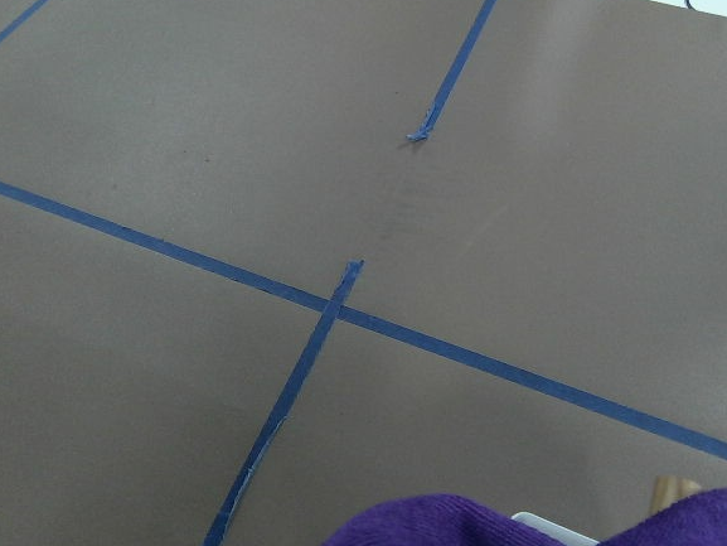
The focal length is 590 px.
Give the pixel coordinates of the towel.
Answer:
(539,542)

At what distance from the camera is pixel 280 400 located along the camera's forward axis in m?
0.352

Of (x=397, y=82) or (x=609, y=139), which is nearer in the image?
(x=609, y=139)

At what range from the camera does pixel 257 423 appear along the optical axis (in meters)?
0.346

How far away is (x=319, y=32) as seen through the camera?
534 mm

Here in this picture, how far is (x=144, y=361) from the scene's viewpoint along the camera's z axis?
1.212 feet

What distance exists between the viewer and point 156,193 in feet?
1.447

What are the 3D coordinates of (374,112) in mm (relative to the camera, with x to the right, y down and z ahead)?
(9, -129, 477)

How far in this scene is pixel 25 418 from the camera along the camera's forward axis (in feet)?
1.159

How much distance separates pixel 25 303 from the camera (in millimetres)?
396

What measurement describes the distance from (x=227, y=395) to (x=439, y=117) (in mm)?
271

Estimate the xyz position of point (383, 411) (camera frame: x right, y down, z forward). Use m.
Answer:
(0.012, 0.082, 0.345)

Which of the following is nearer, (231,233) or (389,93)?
(231,233)

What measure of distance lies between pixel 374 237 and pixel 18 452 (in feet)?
0.839

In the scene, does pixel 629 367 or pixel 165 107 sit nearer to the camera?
pixel 629 367

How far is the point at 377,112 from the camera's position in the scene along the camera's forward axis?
0.477 m

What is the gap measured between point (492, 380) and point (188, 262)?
218 mm

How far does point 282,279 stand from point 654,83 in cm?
34.6
